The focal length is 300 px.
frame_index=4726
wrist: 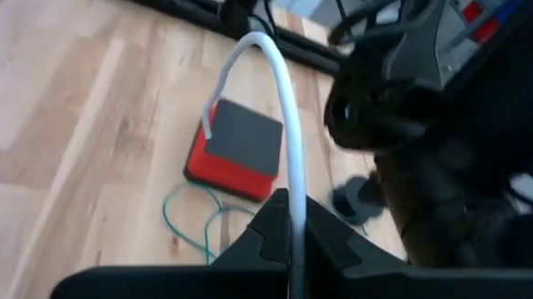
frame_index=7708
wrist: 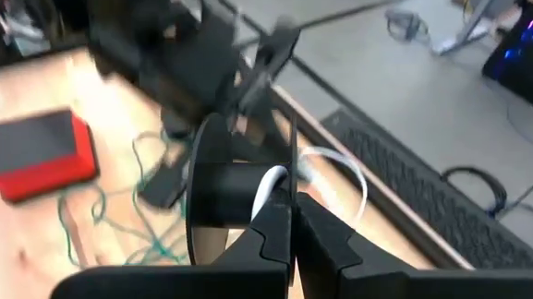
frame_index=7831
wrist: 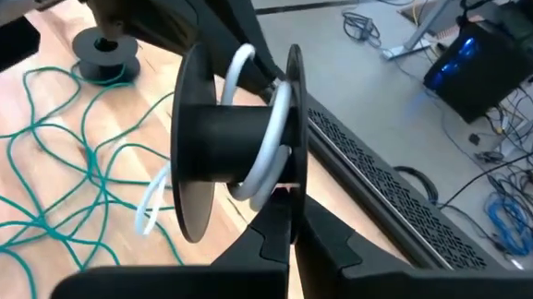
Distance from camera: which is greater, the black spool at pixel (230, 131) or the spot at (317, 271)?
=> black spool at pixel (230, 131)
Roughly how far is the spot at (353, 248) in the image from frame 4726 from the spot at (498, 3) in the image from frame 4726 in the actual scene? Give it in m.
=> 3.546
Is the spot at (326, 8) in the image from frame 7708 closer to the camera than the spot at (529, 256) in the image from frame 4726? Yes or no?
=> no
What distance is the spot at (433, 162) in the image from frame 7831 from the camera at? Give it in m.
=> 1.662
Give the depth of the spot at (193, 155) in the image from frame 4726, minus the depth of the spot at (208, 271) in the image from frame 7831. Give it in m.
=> 0.318
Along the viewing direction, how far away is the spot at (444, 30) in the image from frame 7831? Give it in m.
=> 2.569
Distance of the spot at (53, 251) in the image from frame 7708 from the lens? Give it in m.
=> 0.350
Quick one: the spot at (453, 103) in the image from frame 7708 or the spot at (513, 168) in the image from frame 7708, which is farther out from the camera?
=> spot at (453, 103) in the image from frame 7708
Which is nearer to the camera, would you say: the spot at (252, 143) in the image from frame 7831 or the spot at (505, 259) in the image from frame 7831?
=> spot at (252, 143) in the image from frame 7831
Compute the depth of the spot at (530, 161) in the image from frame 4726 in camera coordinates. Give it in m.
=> 0.131
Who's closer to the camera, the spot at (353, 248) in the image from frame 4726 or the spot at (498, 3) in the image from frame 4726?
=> spot at (353, 248) in the image from frame 4726
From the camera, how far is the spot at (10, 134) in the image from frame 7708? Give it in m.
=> 0.382
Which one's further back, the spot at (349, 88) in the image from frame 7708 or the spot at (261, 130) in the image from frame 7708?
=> spot at (349, 88) in the image from frame 7708
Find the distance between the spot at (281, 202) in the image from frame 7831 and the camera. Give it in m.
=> 0.093
